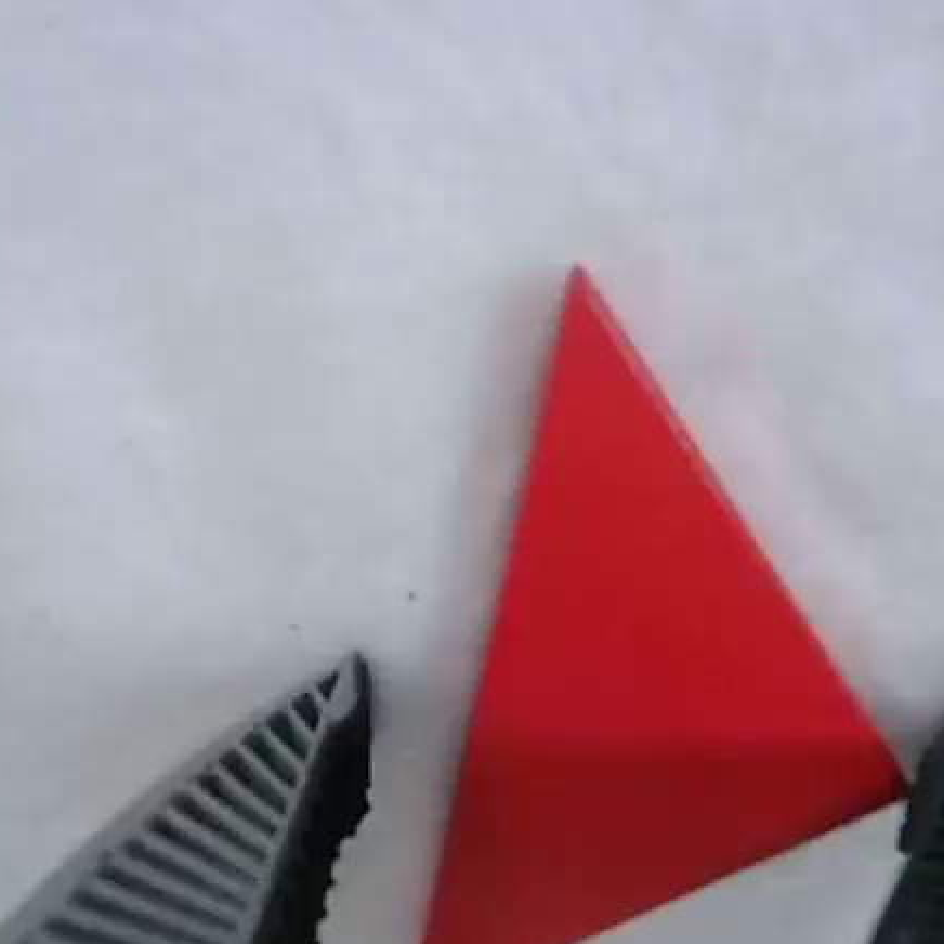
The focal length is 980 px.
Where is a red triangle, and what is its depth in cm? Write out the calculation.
Location: (670, 735)
Endpoints: (491, 637), (869, 722)
Size in pixels = √((869 - 491)² + (722 - 637)²) = 387 px
True size ≈ 4.5 cm
Depth = focal length · true size / size in pixels = 980 · 4.5 / 387 = 11.4 cm
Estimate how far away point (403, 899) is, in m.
0.14
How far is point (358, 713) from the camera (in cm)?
11.5
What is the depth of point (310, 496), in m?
0.11
